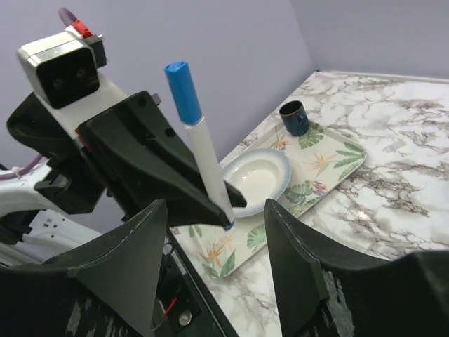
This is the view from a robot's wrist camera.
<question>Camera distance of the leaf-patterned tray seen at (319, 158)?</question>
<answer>roughly 26 inches</answer>
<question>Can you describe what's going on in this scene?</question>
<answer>A robot arm with a black gripper is holding a white marker-like stick with blue ends over a marble-patterned surface. Below it is a tray decorated with leaves and flowers, with a white dish and a dark cup on or beside it. The dark fingers of the gripper that carries the camera show at the bottom of the view.</answer>
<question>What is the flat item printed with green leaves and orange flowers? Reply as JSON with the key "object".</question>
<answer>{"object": "tray"}</answer>
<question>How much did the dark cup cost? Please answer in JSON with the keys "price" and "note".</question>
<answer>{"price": null, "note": "The price can't be told from the photo."}</answer>
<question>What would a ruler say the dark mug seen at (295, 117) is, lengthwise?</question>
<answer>roughly 4 inches</answer>
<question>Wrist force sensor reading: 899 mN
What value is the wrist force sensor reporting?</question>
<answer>The wrist force sensor is reporting 899 mN.</answer>
